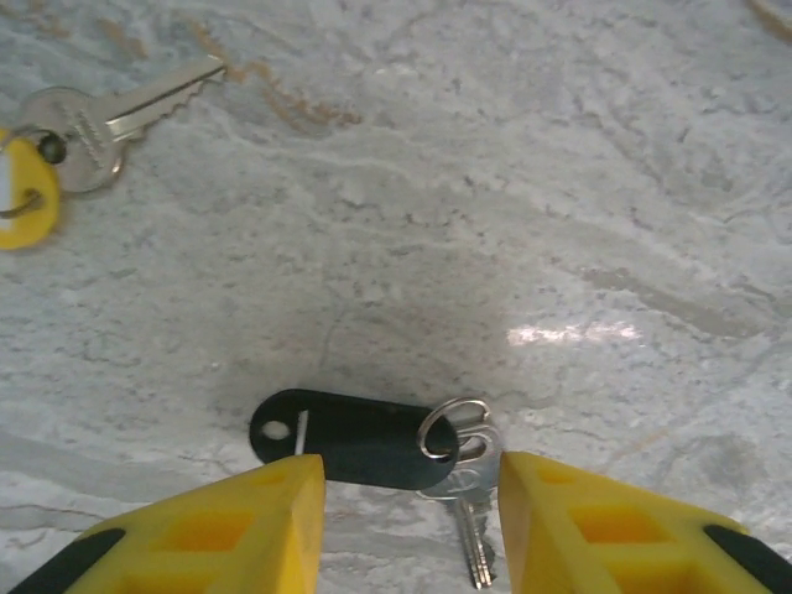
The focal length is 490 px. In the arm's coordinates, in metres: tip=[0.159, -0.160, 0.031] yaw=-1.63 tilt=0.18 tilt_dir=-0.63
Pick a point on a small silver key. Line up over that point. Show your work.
Small silver key: pixel (475, 469)
Where the gripper would land: (401, 434)
Offset right in the image ~ 0.018 m
Offset up in the image ~ -0.015 m
Image right, in the arm's axes = (cos(yaw), sin(yaw)) = (cos(-1.63), sin(-1.63)) = (-0.059, -0.998)
Image up, in the arm's axes = (-sin(yaw), cos(yaw)) = (0.998, -0.059)
Move = offset right * image right + offset up * image up = 0.018 * (-0.059, -0.998) + (-0.015) * (0.998, -0.059) = (-0.016, -0.017) m
Goal = tip + move = (0.159, -0.160) + (-0.016, -0.017) = (0.143, -0.177) m
Length of the move = sqrt((-0.016)**2 + (-0.017)**2) = 0.023 m
Lined up to begin with (within 0.02 m)? 0.023 >= 0.02, so no
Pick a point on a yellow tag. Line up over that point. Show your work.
Yellow tag: pixel (20, 198)
Where the gripper would land: (401, 434)
Offset right in the image ~ -0.069 m
Offset up in the image ~ 0.053 m
Image right, in the arm's axes = (cos(yaw), sin(yaw)) = (cos(-1.63), sin(-1.63)) = (-0.059, -0.998)
Image up, in the arm's axes = (-sin(yaw), cos(yaw)) = (0.998, -0.059)
Move = offset right * image right + offset up * image up = -0.069 * (-0.059, -0.998) + 0.053 * (0.998, -0.059) = (0.057, 0.066) m
Goal = tip + move = (0.159, -0.160) + (0.057, 0.066) = (0.216, -0.094) m
Length of the move = sqrt(0.057**2 + 0.066**2) = 0.087 m
Lined up to begin with (within 0.02 m)? 0.087 >= 0.02, so no
